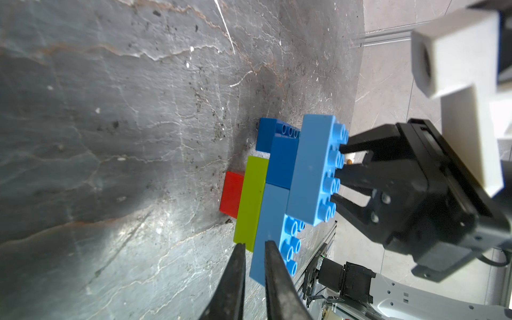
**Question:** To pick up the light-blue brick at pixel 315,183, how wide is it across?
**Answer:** 0.026m

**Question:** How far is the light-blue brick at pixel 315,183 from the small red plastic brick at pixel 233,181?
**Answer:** 0.065m

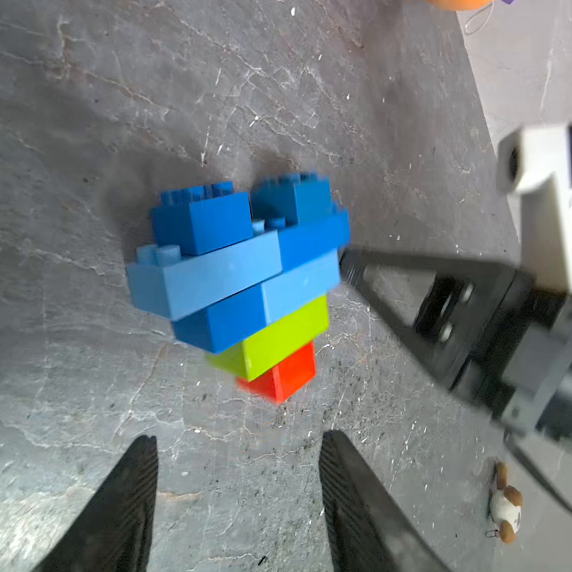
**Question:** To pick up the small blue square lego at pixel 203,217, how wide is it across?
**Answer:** 0.027m

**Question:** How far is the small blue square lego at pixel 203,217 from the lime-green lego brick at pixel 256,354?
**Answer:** 0.067m

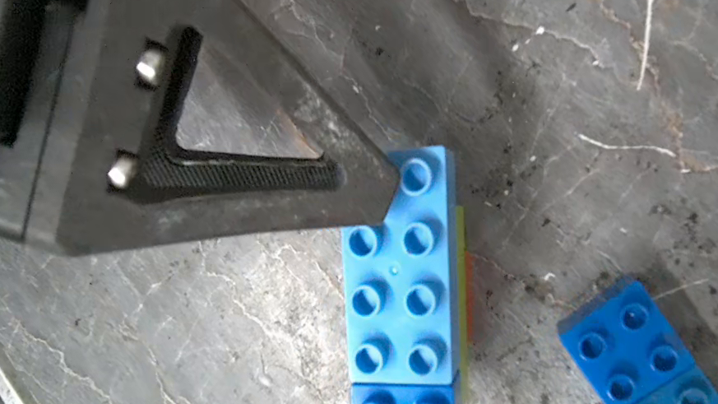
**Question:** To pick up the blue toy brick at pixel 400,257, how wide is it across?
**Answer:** 0.033m

